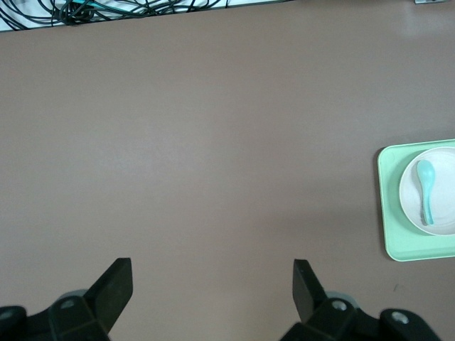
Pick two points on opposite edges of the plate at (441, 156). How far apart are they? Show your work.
Actual size ≈ 18.6 cm
Edge pixels: (427, 150), (427, 232)
Size in the image = 232 - 150 = 82 px
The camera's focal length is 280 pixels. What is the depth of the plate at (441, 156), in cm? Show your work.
Depth = focal length · actual size / size in the image = 280 · 18.6 / 82 = 63.5 cm
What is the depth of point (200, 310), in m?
0.653
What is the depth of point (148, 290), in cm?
65.5
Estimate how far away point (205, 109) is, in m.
0.638
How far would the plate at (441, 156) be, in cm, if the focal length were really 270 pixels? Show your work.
Depth = focal length · actual size / size in the image = 270 · 18.6 / 82 = 61.2 cm
